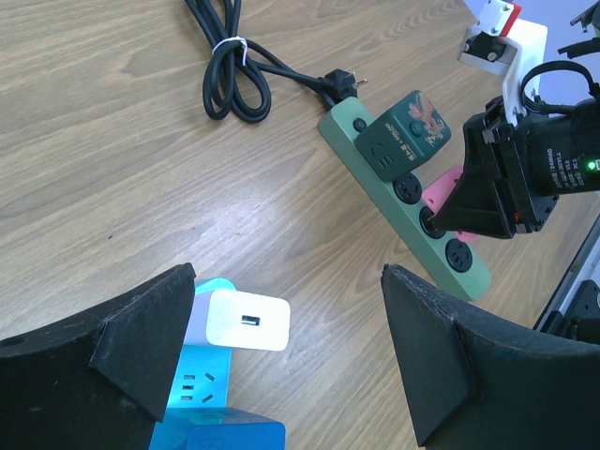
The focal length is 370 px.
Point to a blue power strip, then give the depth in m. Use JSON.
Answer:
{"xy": [197, 394], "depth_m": 0.238}

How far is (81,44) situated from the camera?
303mm

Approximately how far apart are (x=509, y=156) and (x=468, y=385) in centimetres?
22.4

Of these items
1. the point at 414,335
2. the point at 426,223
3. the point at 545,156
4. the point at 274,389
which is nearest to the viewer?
the point at 414,335

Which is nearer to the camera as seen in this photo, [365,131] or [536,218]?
[536,218]

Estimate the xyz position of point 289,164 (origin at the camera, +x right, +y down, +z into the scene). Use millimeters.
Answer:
(-13, -64, 358)

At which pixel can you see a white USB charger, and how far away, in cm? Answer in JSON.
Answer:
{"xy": [246, 321], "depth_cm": 21.1}

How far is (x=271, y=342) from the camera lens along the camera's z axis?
21.7cm

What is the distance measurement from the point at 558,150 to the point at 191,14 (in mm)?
342

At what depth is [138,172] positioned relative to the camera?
0.294m

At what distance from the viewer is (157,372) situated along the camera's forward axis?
0.114 meters

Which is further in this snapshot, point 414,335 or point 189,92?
point 189,92

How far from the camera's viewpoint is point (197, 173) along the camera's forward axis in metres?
0.315

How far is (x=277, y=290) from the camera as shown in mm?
317

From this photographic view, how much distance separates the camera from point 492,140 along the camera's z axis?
24.7cm

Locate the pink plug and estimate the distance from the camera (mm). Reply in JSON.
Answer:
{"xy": [442, 192], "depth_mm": 337}

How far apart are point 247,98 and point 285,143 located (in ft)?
0.186

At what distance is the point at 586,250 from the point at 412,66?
374mm

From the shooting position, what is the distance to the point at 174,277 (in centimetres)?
13.0

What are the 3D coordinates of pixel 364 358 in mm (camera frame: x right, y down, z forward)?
(56, 117, 334)
